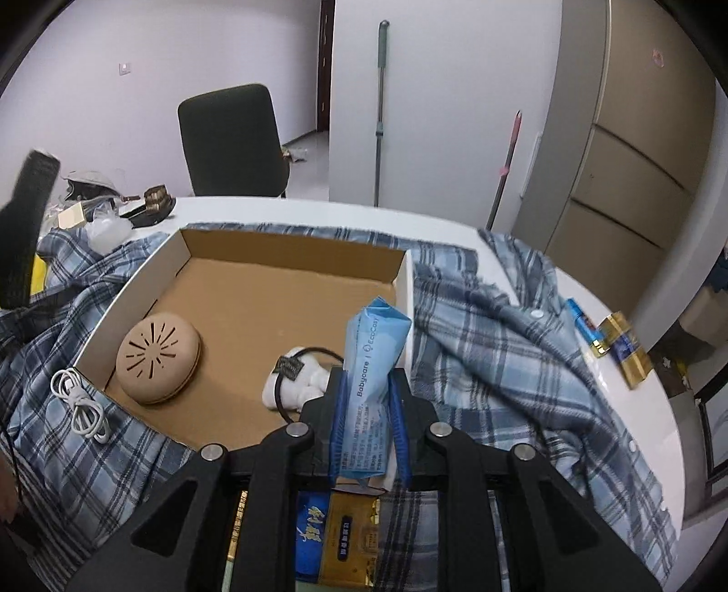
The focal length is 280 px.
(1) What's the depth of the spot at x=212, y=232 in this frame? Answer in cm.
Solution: Roughly 24.3 centimetres.
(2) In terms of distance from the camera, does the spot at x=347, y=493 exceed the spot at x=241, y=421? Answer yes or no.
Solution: No.
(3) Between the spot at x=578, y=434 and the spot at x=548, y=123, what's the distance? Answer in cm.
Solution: Roughly 120.5 centimetres.
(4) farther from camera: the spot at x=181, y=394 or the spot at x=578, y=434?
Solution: The spot at x=181, y=394.
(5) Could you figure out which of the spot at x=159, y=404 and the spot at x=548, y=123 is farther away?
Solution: The spot at x=548, y=123.
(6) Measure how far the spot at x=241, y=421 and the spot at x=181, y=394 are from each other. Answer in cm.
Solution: Roughly 5.4 centimetres.
